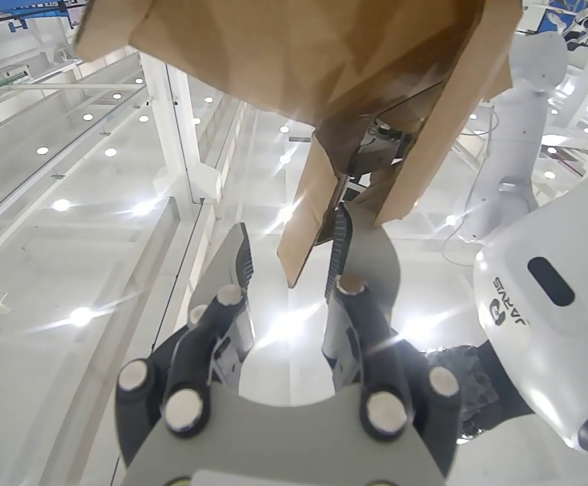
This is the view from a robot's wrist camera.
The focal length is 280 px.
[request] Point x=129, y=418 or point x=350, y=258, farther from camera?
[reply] point x=350, y=258
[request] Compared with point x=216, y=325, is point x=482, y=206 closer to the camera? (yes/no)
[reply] no
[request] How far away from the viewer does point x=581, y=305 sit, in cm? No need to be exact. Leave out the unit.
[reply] 30
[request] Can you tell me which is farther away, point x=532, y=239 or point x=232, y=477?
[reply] point x=532, y=239
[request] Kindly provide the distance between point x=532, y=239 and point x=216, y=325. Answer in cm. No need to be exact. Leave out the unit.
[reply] 45
